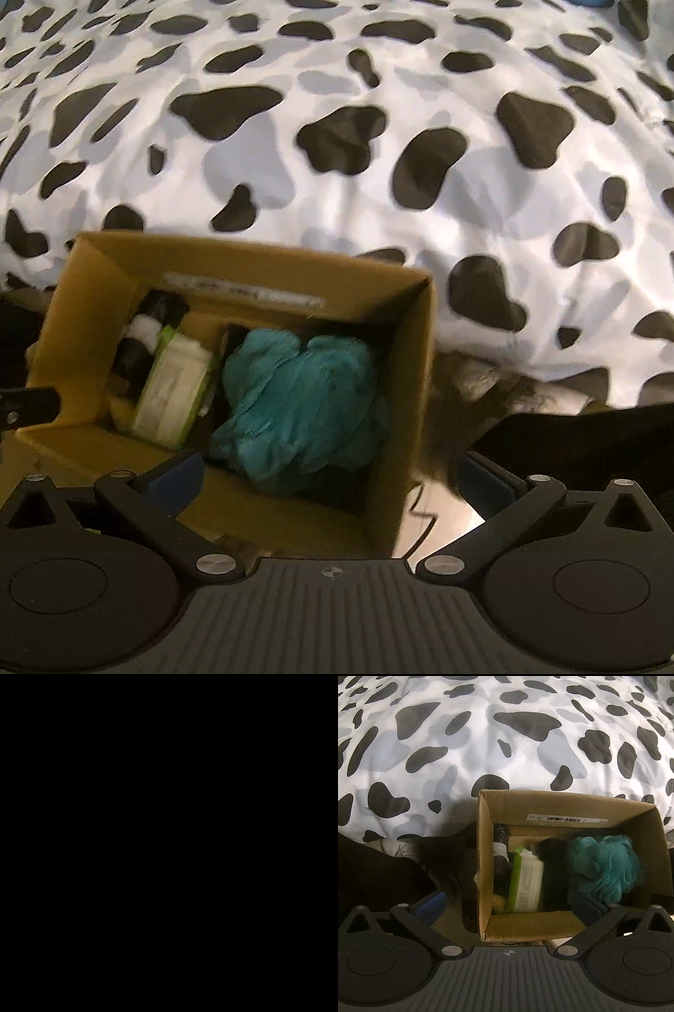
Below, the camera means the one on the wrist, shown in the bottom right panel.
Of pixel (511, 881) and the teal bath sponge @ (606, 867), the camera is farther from pixel (511, 881).
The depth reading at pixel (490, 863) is 9.7 inches.
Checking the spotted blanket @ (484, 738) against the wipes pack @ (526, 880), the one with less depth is the spotted blanket.
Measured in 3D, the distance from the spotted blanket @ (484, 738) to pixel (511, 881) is 8.5 inches.
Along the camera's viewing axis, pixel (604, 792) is 10.9 inches out.
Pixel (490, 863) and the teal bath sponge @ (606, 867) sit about 6.0 inches from each other.
